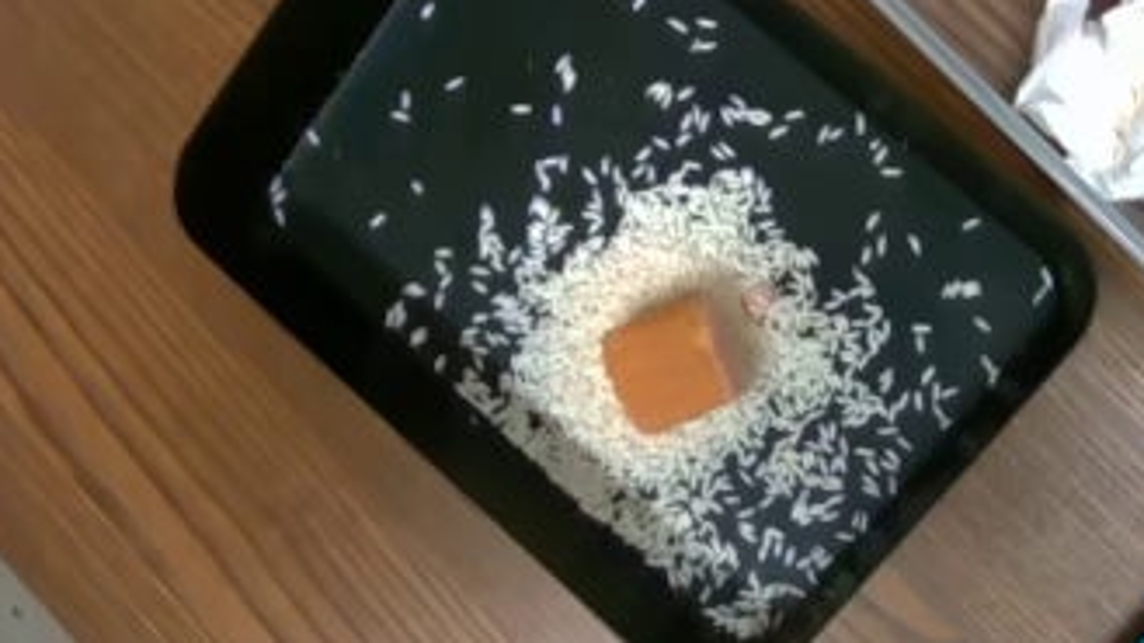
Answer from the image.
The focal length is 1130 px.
Query: A person stands in front of the camera, facing it. Which of their hands, right or left, is nearer to the black tray at x=304, y=258?
[1] right
[2] left
Result: [1]
Query: If the camera pans right, does the black tray at x=304, y=258 leave the frame earlier or later than whatever is at the centre right now?
[1] later
[2] earlier
Result: [2]
